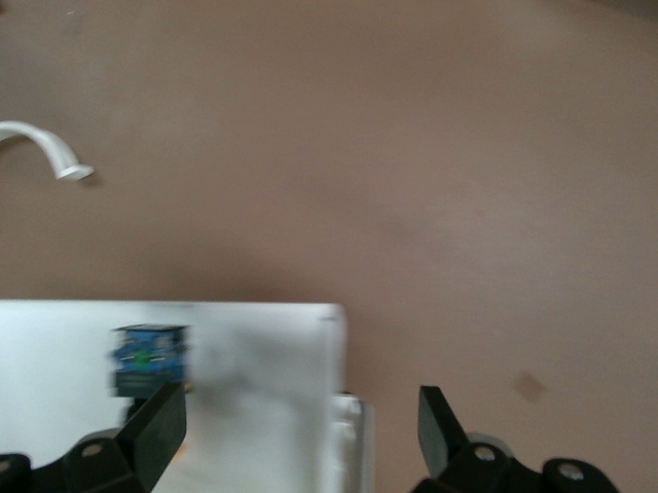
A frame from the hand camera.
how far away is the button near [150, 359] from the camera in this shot 21.8 cm
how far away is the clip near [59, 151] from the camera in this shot 48.4 cm
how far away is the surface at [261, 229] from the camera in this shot 46.9 cm
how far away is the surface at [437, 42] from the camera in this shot 45.2 cm
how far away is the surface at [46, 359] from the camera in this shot 27.7 cm
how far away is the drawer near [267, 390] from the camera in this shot 25.2 cm
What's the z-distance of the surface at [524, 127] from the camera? 43.9 cm
